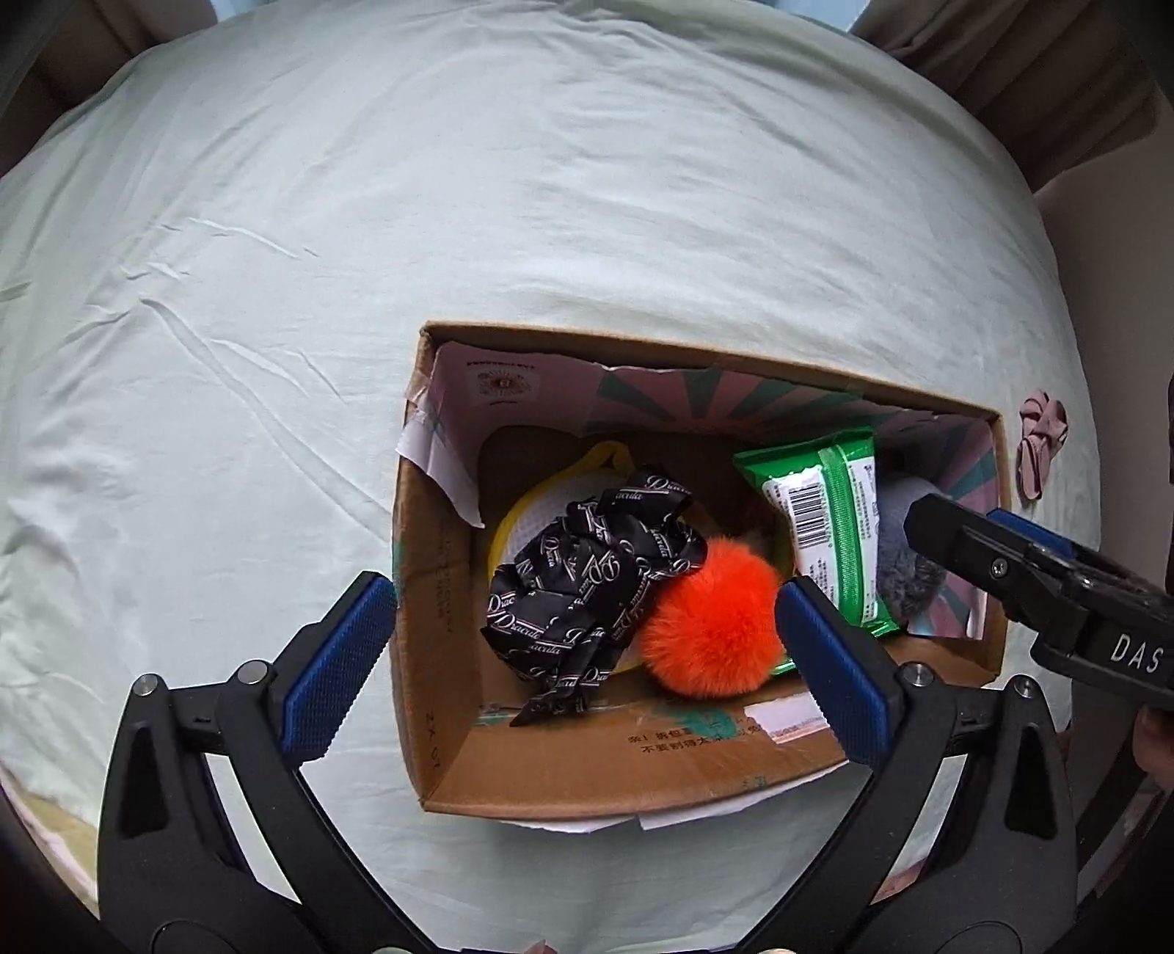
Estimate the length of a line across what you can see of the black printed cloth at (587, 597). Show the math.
Actual span ≈ 6.0 cm
Endpoints: (524, 547), (633, 634)
Span in pixels = √((633 - 524)² + (634 - 547)²) = 139 px
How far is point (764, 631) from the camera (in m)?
0.171
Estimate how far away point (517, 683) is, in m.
0.210
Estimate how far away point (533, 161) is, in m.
0.269
